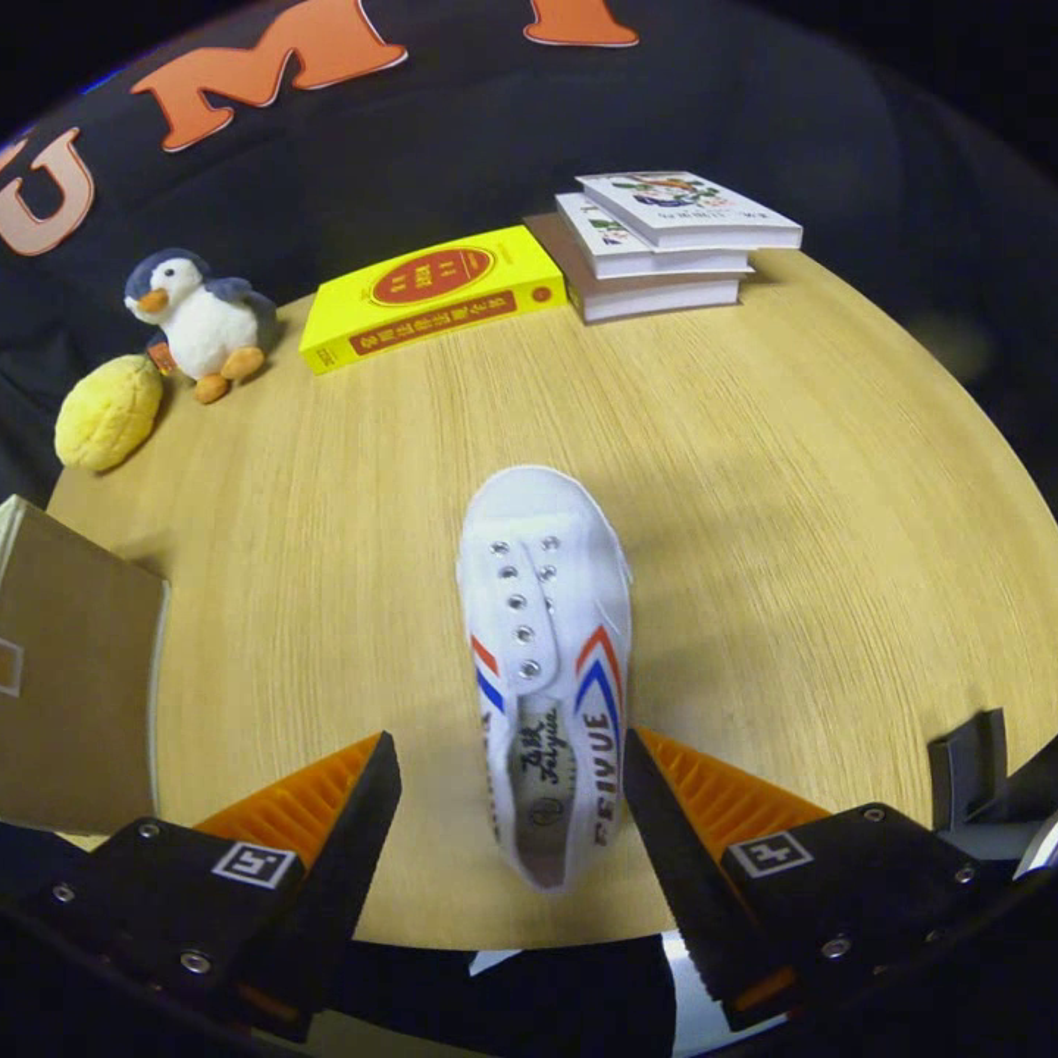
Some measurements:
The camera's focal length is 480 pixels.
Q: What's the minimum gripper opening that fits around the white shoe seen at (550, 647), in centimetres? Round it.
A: 7 centimetres
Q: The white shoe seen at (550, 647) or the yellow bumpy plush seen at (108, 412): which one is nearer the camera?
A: the white shoe
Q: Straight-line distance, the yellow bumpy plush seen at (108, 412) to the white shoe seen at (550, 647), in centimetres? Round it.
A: 58 centimetres
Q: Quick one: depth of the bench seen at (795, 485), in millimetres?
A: 266 millimetres
